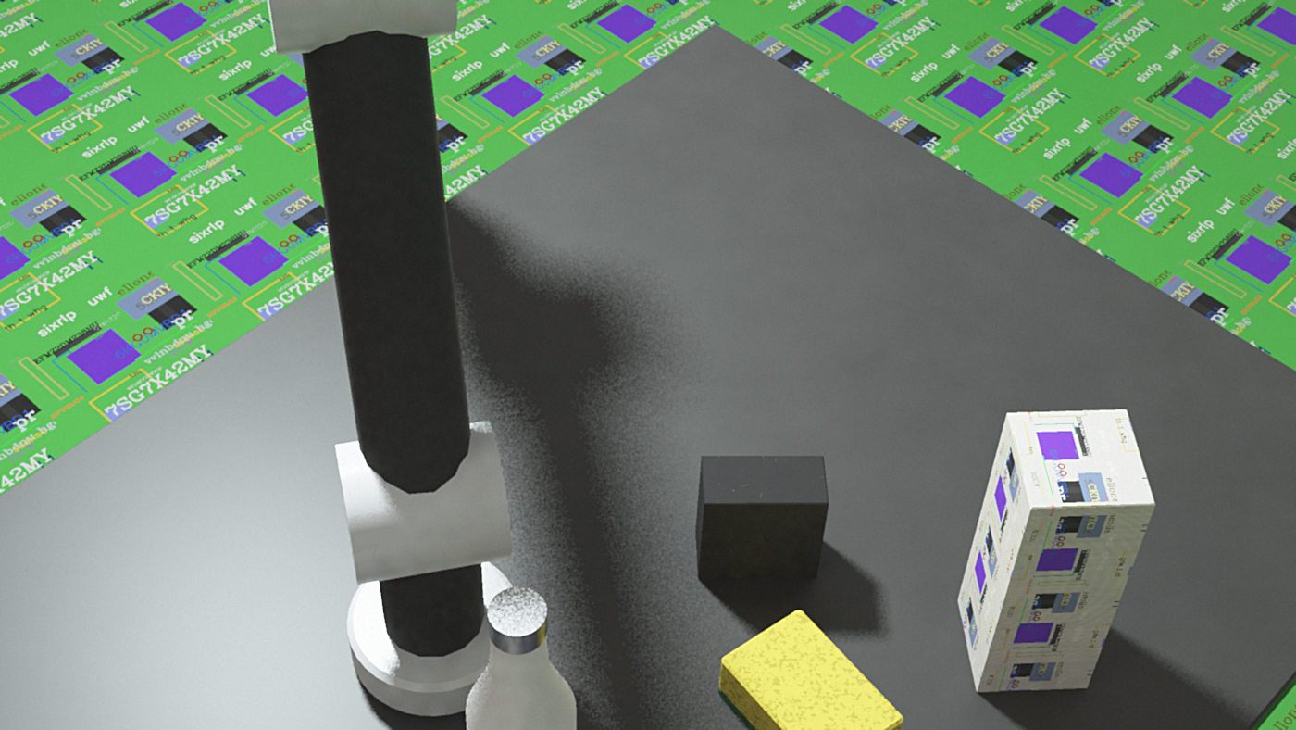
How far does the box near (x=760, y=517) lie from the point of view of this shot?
Approx. 4.0 feet

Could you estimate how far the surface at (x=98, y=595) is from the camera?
Approx. 4.1 feet

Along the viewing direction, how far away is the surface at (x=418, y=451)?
Approx. 3.4 feet

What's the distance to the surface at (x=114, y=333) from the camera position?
Approx. 8.7 feet

